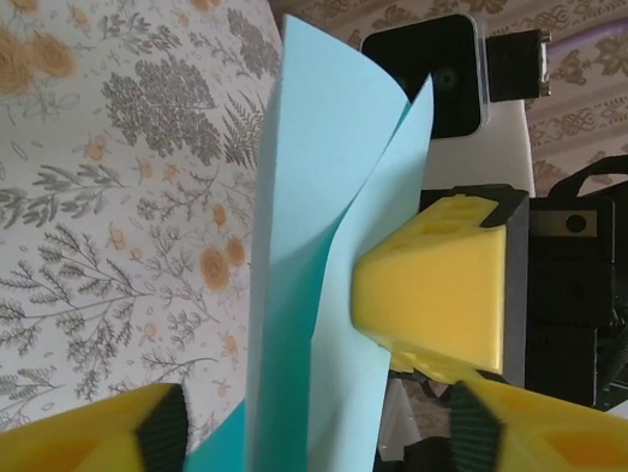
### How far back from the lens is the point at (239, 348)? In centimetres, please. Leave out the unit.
42

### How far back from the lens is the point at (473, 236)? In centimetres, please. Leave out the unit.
11

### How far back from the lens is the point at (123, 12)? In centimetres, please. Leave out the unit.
38

